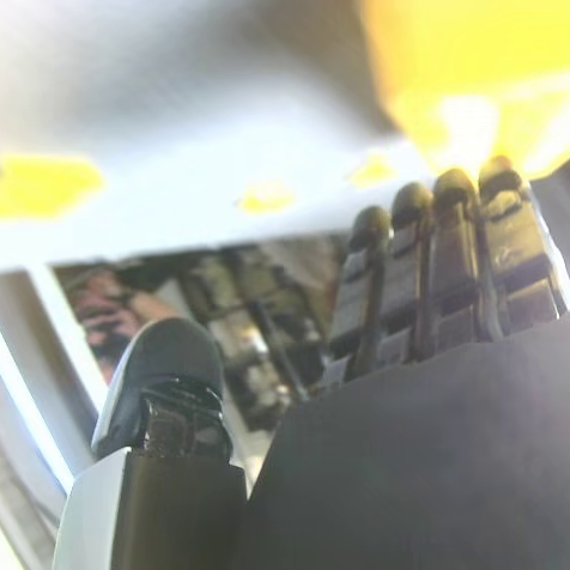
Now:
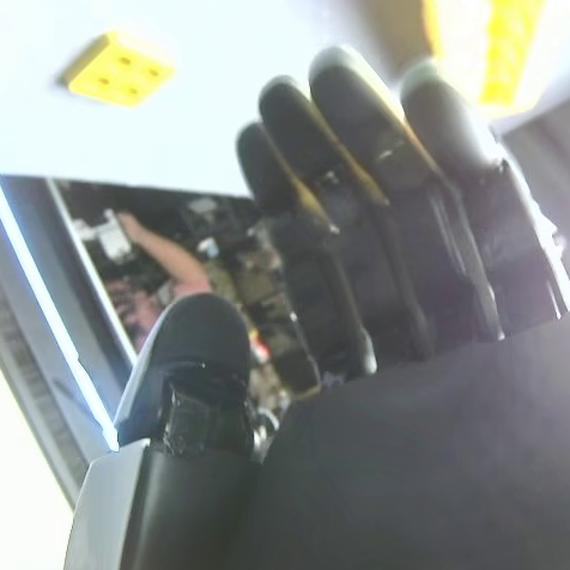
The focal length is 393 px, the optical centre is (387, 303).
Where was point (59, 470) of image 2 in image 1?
[22, 547]
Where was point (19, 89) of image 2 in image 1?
out of view
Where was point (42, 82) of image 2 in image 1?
out of view
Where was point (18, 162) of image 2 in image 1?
out of view
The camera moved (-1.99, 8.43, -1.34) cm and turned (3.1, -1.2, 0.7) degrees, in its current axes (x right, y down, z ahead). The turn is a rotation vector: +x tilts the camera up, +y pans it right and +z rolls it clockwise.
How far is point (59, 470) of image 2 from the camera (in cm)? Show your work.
Match in image 1: (22, 547)
Lens distortion: too large to triangulate
Depth by eye ≈ 32.4 cm
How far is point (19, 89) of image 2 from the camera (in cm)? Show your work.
Match in image 1: out of view, so can't triangulate
Depth by eye ≈ 18.5 cm
